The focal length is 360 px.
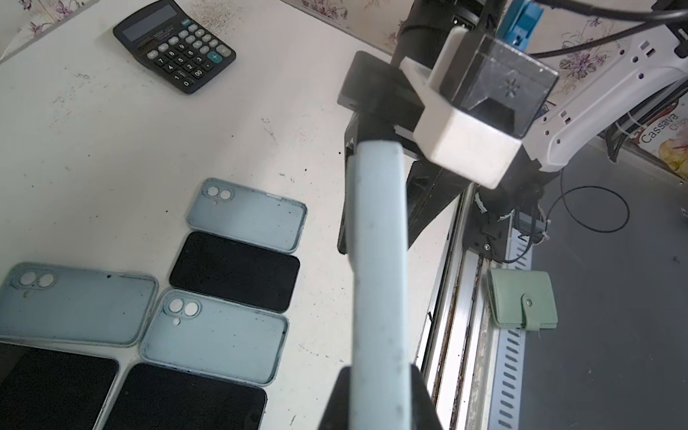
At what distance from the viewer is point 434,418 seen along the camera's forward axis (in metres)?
0.075

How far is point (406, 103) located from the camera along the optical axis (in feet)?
0.614

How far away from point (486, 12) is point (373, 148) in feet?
0.565

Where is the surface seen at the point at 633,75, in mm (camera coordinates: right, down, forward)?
(310, -139, 349)

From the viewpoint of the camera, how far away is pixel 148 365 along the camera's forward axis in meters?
0.434

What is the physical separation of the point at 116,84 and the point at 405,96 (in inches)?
22.34

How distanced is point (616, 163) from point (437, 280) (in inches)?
20.28

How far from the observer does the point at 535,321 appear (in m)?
0.517

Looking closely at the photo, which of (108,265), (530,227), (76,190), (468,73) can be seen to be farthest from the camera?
(530,227)

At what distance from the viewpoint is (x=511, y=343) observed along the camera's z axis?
51.7cm

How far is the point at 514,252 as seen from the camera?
574 mm

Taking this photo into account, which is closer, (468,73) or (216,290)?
(468,73)

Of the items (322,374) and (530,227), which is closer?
(322,374)

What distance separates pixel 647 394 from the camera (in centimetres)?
51.8

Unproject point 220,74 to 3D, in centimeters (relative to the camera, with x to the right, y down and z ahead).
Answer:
(-20.8, -22.7, 63.0)

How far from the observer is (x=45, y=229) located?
0.483 m

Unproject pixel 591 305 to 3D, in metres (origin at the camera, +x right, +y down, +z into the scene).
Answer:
(0.399, 0.136, 0.563)

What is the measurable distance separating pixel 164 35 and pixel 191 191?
0.272m

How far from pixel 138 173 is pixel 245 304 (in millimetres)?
231

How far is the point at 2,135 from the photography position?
0.525 metres

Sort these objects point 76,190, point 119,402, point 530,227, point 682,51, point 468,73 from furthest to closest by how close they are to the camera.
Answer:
1. point 530,227
2. point 76,190
3. point 119,402
4. point 682,51
5. point 468,73

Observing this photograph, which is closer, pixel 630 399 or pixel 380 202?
pixel 380 202

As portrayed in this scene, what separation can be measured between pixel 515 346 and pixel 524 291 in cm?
7.5
